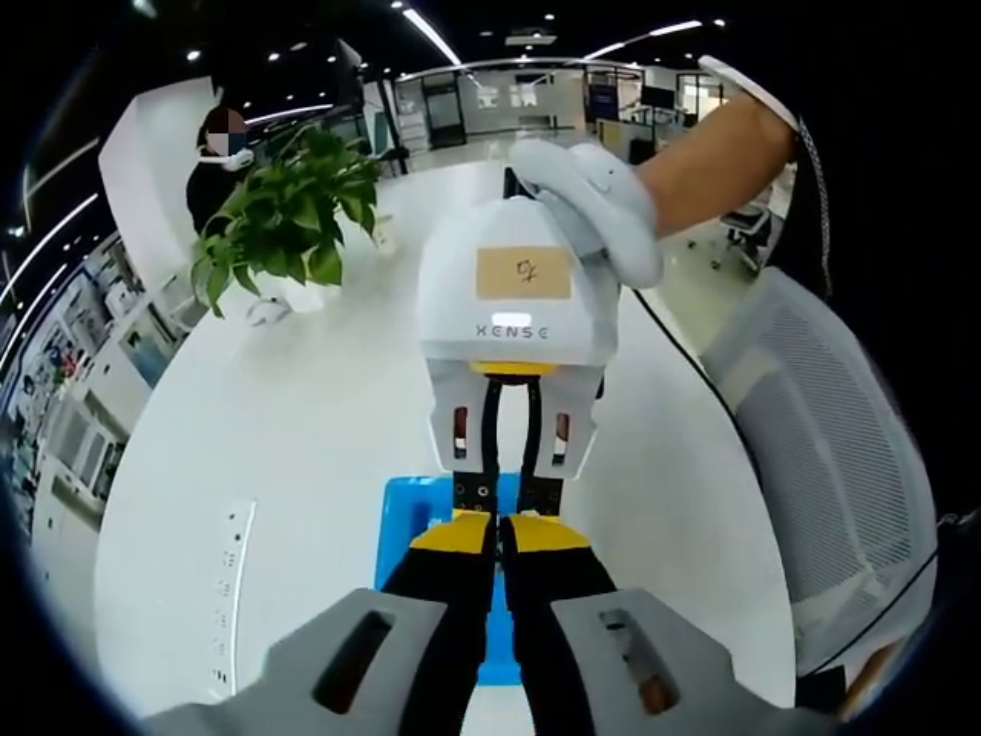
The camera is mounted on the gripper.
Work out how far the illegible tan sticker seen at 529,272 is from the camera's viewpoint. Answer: roughly 8.5 cm
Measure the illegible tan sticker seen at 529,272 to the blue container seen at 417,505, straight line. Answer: roughly 25.7 cm
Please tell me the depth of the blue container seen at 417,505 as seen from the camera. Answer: roughly 27.6 cm
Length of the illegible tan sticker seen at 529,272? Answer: roughly 2.5 cm
